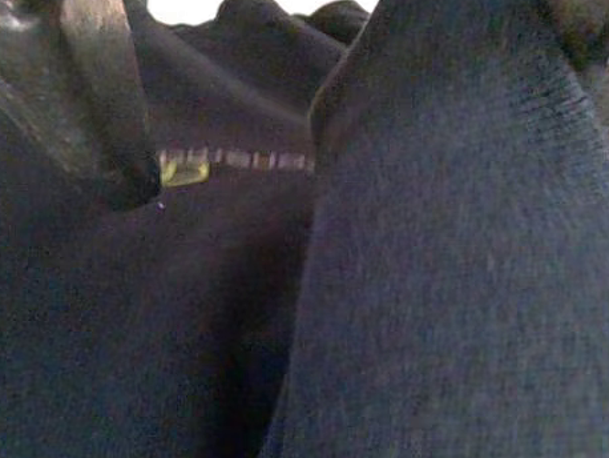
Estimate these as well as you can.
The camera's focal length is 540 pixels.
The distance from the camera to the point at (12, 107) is 6.2 centimeters.
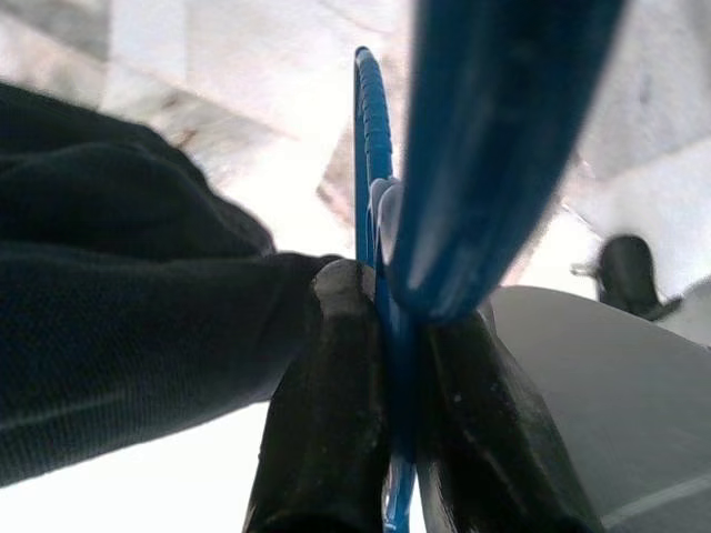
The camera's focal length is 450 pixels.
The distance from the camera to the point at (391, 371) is 6.9 centimeters.
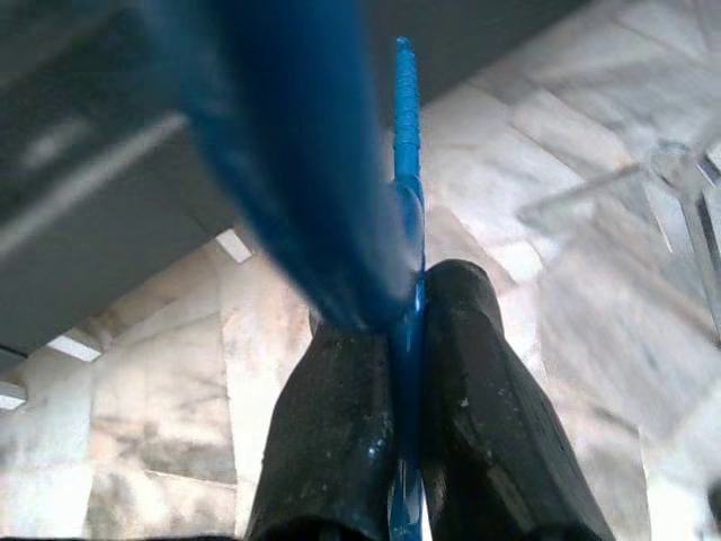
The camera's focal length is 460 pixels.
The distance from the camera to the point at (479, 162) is 101.6 centimeters.
